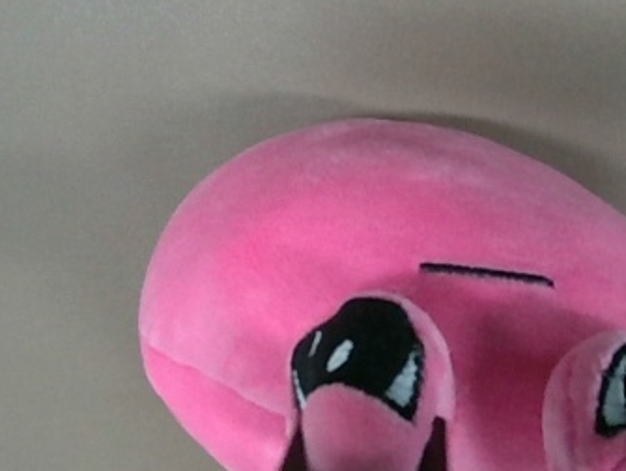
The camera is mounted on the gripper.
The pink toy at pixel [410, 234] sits 19.0cm from the camera.
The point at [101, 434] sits 35.1cm from the camera.
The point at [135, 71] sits 29.5cm from the camera.
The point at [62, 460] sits 35.7cm from the camera.
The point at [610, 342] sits 15.1cm from the camera.
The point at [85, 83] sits 29.8cm from the camera.
